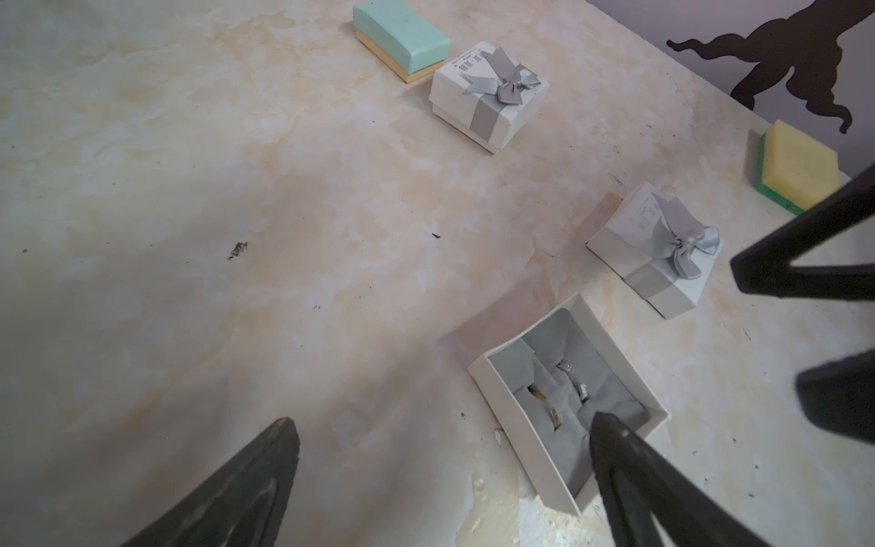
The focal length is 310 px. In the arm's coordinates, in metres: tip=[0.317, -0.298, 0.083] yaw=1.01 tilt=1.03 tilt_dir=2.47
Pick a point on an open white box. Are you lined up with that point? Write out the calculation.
Open white box: at (521, 422)
Going straight down, the gripper lands at: (414, 445)
Error right in the image ≈ 0.050 m
Error up in the image ≈ 0.009 m
Image right, in the arm's axes = (cos(yaw), sin(yaw)) = (cos(1.01), sin(1.01)) = (0.532, 0.847)
Image up, in the arm's axes = (-sin(yaw), cos(yaw)) = (-0.847, 0.532)
Move = error right * image right + error up * image up = 0.050 * (0.532, 0.847) + 0.009 * (-0.847, 0.532) = (0.019, 0.047) m
New position = tip + move = (0.317, -0.298) + (0.019, 0.047) = (0.336, -0.251) m
Length of the move = sqrt(0.019^2 + 0.047^2) = 0.051 m
Lined up (within 0.02 m)? 0.051 >= 0.02, so no
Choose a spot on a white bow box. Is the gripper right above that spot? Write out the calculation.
White bow box: at (658, 255)
Going straight down, the gripper lands at: (414, 445)
Error right in the image ≈ 0.162 m
Error up in the image ≈ 0.109 m
Image right, in the arm's axes = (cos(yaw), sin(yaw)) = (cos(1.01), sin(1.01)) = (0.532, 0.847)
Image up, in the arm's axes = (-sin(yaw), cos(yaw)) = (-0.847, 0.532)
Move = error right * image right + error up * image up = 0.162 * (0.532, 0.847) + 0.109 * (-0.847, 0.532) = (-0.006, 0.195) m
New position = tip + move = (0.317, -0.298) + (-0.006, 0.195) = (0.311, -0.103) m
Length of the move = sqrt((-0.006)^2 + 0.195^2) = 0.195 m
Lined up (within 0.02 m)? 0.195 >= 0.02, so no
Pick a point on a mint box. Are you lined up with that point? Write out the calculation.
Mint box: at (402, 37)
Going straight down, the gripper lands at: (414, 445)
Error right in the image ≈ -0.029 m
Error up in the image ≈ 0.291 m
Image right, in the arm's axes = (cos(yaw), sin(yaw)) = (cos(1.01), sin(1.01)) = (0.532, 0.847)
Image up, in the arm's axes = (-sin(yaw), cos(yaw)) = (-0.847, 0.532)
Move = error right * image right + error up * image up = -0.029 * (0.532, 0.847) + 0.291 * (-0.847, 0.532) = (-0.262, 0.130) m
New position = tip + move = (0.317, -0.298) + (-0.262, 0.130) = (0.055, -0.168) m
Length of the move = sqrt((-0.262)^2 + 0.130^2) = 0.292 m
Lined up (within 0.02 m)? 0.292 >= 0.02, so no
